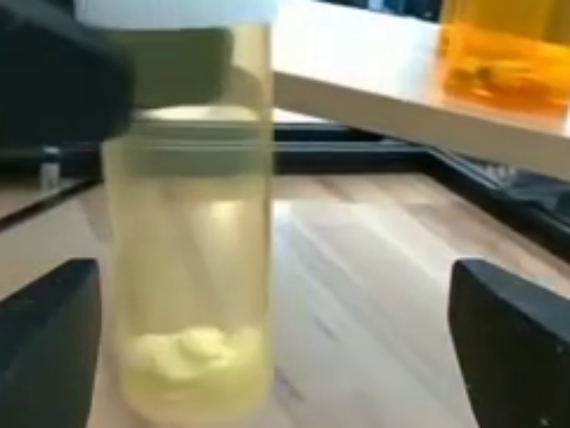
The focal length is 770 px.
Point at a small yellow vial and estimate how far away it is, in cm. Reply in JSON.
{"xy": [183, 10], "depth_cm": 9.7}
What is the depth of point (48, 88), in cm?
10.2
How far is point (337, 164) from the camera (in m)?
0.610
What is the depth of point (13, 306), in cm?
8.8
